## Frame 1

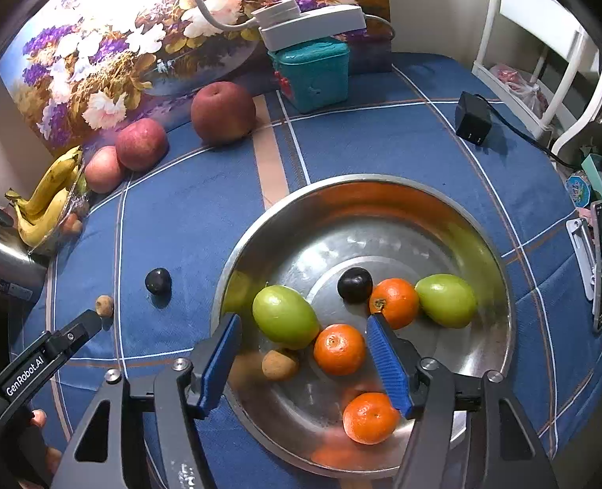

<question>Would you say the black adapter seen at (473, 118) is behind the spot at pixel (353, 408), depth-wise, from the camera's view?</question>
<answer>Yes.</answer>
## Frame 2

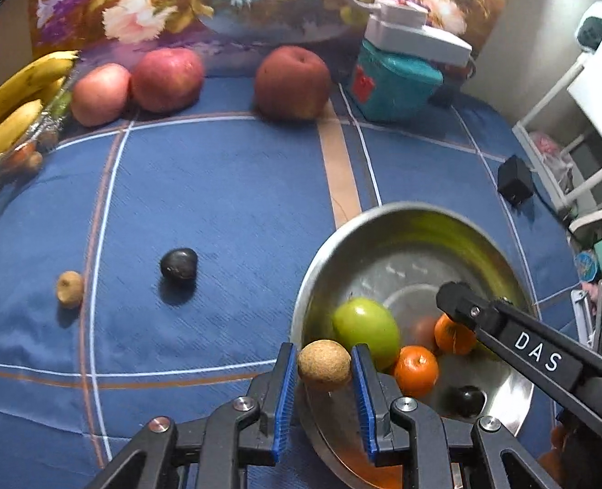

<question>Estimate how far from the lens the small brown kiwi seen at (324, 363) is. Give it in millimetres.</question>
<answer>114mm.</answer>
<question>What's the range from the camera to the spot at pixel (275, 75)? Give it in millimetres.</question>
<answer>220mm.</answer>
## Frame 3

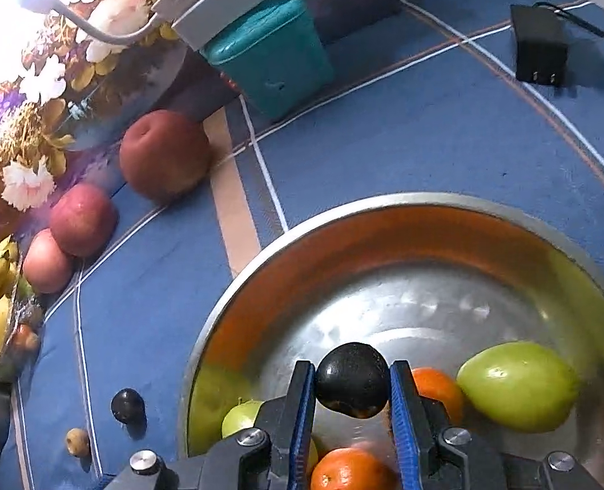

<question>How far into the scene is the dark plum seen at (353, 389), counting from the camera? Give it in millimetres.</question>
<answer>108mm.</answer>
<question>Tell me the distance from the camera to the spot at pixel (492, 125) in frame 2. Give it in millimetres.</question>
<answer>397mm.</answer>
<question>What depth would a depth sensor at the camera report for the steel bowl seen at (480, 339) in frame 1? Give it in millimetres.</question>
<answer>148mm.</answer>
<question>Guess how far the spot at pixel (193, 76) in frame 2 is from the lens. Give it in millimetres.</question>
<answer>226mm.</answer>
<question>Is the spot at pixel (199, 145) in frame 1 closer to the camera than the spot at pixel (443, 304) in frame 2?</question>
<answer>No.</answer>
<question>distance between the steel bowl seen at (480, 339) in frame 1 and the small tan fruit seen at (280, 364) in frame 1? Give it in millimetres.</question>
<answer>166mm.</answer>
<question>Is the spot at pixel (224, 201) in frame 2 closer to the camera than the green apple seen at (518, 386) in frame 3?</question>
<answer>No.</answer>
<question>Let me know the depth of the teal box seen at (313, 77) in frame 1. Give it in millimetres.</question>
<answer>225mm.</answer>
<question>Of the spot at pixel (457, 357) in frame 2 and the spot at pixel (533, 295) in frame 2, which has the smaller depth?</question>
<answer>The spot at pixel (457, 357) in frame 2.</answer>
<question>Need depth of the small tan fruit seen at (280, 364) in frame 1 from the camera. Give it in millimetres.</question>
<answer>157mm.</answer>
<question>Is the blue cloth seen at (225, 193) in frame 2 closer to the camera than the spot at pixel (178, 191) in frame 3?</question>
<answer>Yes.</answer>
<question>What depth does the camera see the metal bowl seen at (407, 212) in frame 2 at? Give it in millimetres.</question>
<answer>208mm.</answer>
